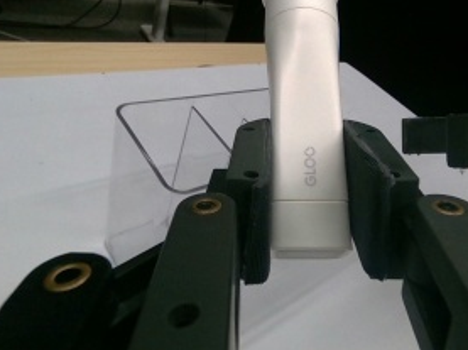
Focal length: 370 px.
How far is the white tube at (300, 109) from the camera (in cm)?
9.7
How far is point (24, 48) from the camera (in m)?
0.38
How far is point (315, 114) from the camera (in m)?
0.09
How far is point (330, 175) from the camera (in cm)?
9.0
